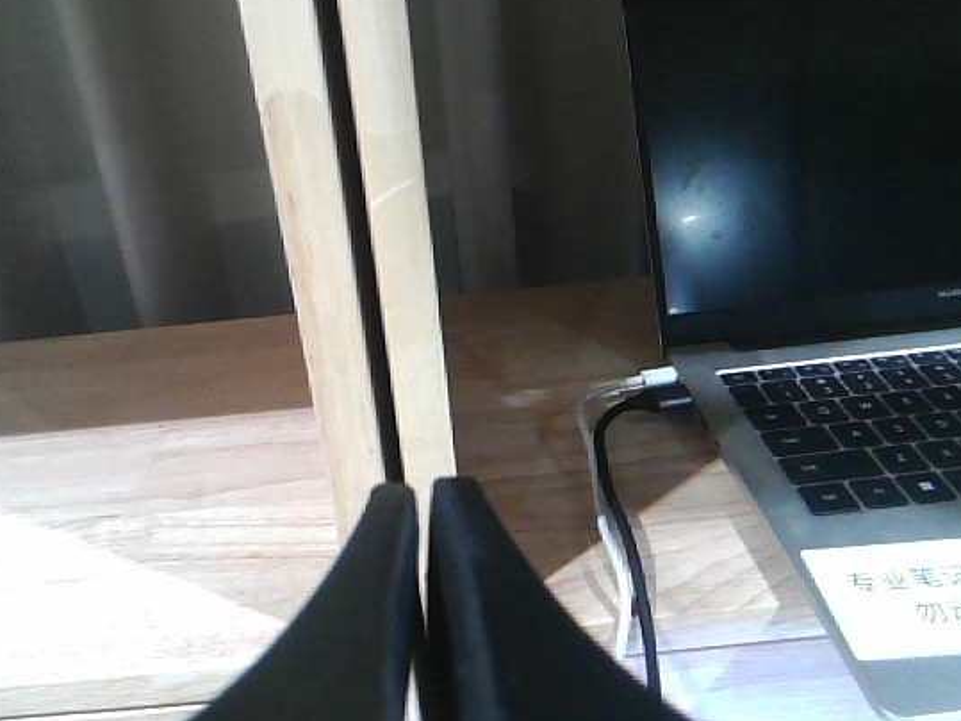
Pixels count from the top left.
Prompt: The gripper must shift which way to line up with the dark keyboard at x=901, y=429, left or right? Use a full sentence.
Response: Aligning the TCP with the dark keyboard at x=901, y=429 requires a shift to the right.

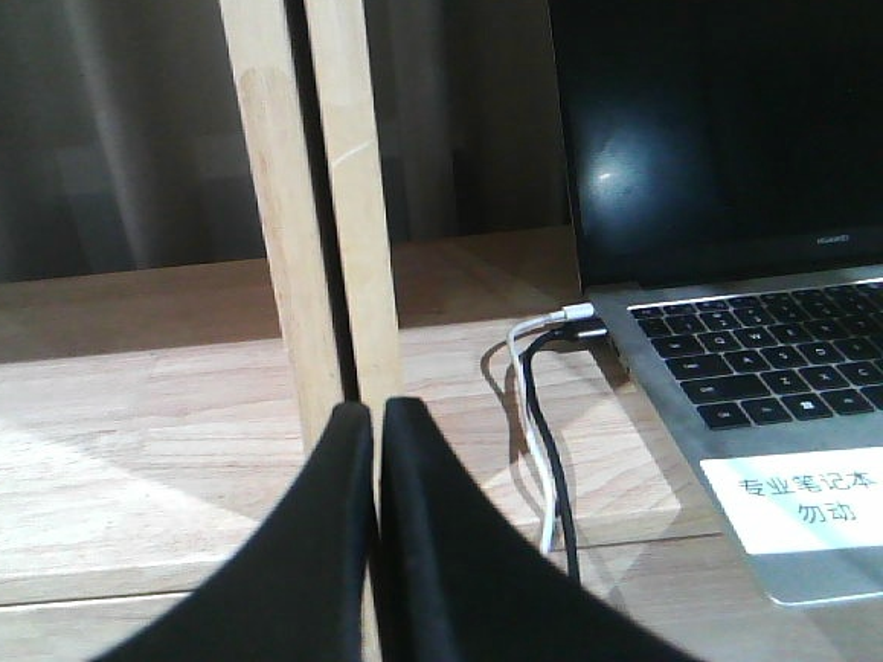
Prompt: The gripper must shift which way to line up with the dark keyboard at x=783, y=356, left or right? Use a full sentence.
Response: Aligning the TCP with the dark keyboard at x=783, y=356 requires a shift to the right.

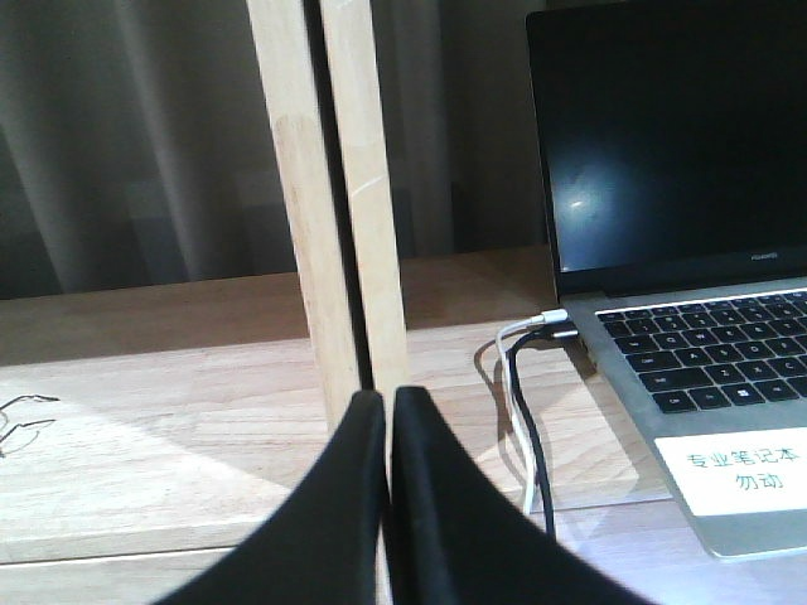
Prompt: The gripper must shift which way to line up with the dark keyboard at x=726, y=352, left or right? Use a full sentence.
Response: Aligning the TCP with the dark keyboard at x=726, y=352 requires a shift to the right.

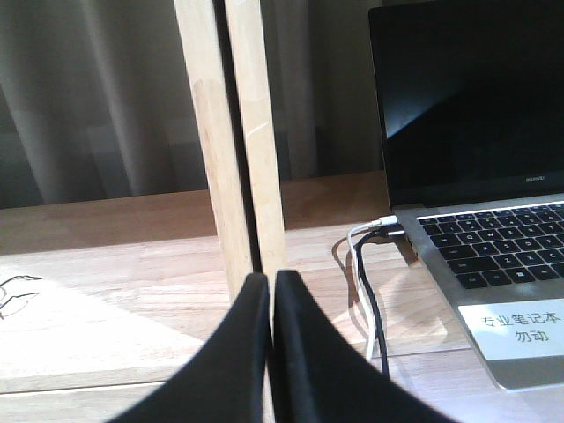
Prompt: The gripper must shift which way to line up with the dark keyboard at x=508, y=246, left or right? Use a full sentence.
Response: Aligning the TCP with the dark keyboard at x=508, y=246 requires a shift to the right.

